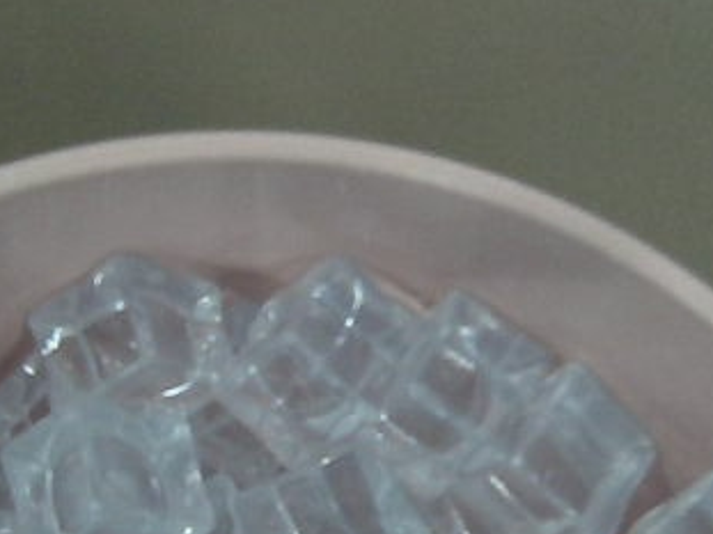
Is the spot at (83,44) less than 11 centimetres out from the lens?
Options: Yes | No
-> No
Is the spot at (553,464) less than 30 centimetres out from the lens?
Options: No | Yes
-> Yes
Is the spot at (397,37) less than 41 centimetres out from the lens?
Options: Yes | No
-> Yes
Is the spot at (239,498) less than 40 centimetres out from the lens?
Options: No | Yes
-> Yes
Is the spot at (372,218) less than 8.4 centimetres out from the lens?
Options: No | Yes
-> No
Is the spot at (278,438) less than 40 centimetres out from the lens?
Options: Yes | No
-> Yes
